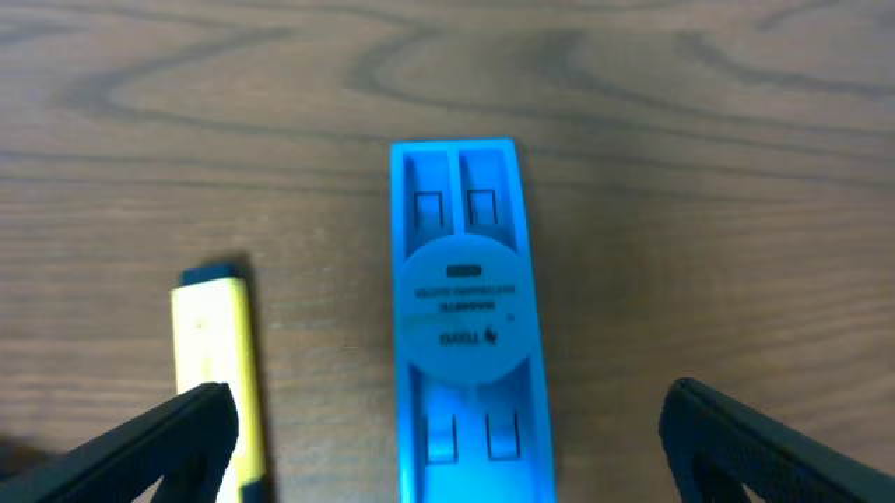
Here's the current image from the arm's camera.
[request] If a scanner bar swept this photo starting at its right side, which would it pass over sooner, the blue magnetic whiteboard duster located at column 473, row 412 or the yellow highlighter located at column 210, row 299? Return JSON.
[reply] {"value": "the blue magnetic whiteboard duster"}
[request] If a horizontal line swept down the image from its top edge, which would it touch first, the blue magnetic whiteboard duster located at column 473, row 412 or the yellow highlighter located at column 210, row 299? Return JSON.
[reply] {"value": "the yellow highlighter"}
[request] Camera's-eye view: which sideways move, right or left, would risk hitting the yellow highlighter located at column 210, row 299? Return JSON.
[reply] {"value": "left"}
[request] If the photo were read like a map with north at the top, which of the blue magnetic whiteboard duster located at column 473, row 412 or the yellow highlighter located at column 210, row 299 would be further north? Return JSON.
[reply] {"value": "the yellow highlighter"}
